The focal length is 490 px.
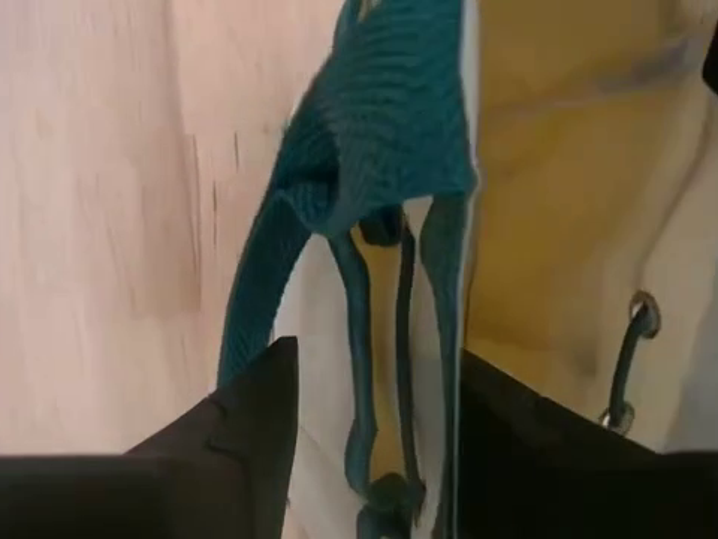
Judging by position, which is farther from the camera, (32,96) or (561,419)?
(32,96)

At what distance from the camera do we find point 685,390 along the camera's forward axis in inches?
10.39

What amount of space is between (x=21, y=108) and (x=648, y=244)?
28.9 cm

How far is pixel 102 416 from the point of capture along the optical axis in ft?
0.64

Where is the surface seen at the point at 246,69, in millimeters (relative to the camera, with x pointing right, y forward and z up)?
(-47, 198, 83)

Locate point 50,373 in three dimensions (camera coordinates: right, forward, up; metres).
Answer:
(-0.127, 0.188, -0.043)

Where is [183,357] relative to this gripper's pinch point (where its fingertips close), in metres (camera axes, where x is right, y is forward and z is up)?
(-0.076, 0.091, -0.018)

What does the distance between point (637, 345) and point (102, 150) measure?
267 millimetres

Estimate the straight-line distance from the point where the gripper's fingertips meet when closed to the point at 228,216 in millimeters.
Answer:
115

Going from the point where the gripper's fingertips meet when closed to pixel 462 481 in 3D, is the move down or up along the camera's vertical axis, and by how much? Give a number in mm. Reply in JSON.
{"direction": "down", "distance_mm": 17}

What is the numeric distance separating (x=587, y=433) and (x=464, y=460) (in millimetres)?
23

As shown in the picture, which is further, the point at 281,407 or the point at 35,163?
the point at 35,163

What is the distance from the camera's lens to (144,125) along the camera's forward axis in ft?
0.62

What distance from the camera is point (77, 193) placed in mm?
185

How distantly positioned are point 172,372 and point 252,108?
0.380 feet

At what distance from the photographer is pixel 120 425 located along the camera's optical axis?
0.643ft

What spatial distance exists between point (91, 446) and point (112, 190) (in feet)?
0.35

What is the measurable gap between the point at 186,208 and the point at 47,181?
5.5cm

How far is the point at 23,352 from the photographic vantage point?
0.18m

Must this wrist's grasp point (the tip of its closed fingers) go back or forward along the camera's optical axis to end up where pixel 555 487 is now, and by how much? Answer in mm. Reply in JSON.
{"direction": "back", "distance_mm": 50}

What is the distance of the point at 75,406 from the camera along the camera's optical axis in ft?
0.63

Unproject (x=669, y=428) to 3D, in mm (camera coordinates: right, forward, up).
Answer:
(160, 263, -82)

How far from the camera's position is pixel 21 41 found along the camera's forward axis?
0.579 feet

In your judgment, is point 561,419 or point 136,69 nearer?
point 561,419

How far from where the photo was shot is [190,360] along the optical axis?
20.1 cm
